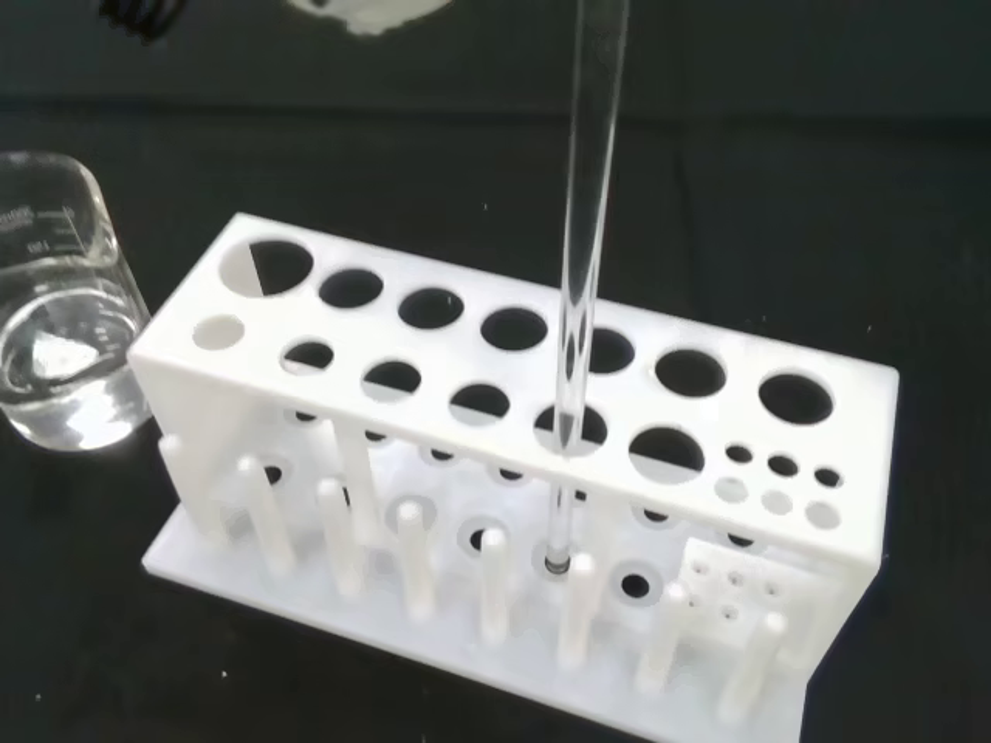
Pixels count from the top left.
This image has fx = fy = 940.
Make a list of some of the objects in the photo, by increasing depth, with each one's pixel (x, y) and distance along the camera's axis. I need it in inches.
1. clear glass tube: [601, 31]; 5.9 in
2. white object: [674, 610]; 10.6 in
3. white object: [494, 551]; 10.8 in
4. white object: [744, 688]; 11.0 in
5. white object: [579, 609]; 11.1 in
6. white object: [364, 458]; 11.7 in
7. white object: [346, 554]; 12.2 in
8. white object: [274, 542]; 12.5 in
9. white object: [206, 516]; 12.7 in
10. clear glass beaker: [72, 308]; 12.9 in

